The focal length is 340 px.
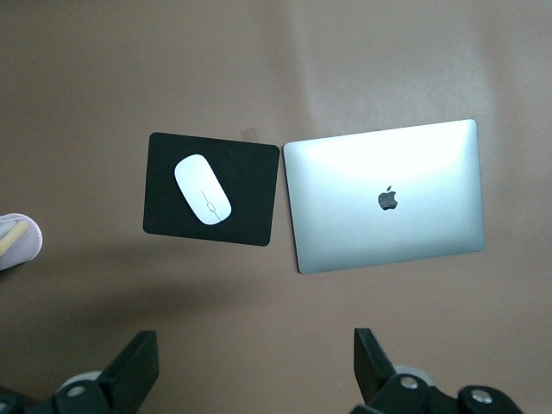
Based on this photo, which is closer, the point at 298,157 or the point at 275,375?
the point at 298,157

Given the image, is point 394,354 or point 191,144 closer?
point 191,144

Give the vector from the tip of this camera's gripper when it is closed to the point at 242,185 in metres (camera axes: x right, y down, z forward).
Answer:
(-0.046, -0.103, 0.364)

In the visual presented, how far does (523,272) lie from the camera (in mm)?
542

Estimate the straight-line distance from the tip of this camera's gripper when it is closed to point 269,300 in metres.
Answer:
0.393

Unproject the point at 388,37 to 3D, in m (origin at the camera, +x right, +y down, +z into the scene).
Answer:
(0.168, -0.265, 0.507)

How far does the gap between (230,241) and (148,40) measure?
33.4cm

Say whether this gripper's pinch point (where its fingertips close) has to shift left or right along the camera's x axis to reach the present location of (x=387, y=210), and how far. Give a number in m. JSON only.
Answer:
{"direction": "right", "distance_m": 0.182}

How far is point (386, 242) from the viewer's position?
20.93 inches

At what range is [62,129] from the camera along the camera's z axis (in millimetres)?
522

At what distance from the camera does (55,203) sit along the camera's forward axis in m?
0.533

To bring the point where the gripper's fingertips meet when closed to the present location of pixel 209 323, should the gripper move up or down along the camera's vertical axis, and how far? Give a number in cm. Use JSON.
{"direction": "down", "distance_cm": 12.5}

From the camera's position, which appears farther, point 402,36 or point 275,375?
point 275,375

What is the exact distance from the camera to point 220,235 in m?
0.537

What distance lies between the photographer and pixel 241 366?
0.560 m

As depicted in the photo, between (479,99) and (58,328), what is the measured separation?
77.6 cm

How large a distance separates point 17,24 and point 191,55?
10.48 inches

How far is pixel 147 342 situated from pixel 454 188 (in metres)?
0.515

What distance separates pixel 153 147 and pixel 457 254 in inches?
20.26

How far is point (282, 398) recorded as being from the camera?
22.26 inches

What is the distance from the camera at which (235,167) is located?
0.526 metres

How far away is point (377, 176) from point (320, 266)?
16.8cm

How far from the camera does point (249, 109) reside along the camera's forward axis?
518 millimetres

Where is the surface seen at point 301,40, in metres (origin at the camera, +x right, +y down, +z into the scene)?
(0.035, -0.261, 0.508)

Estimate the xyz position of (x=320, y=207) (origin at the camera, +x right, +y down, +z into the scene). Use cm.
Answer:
(6.6, -0.5, 52.6)
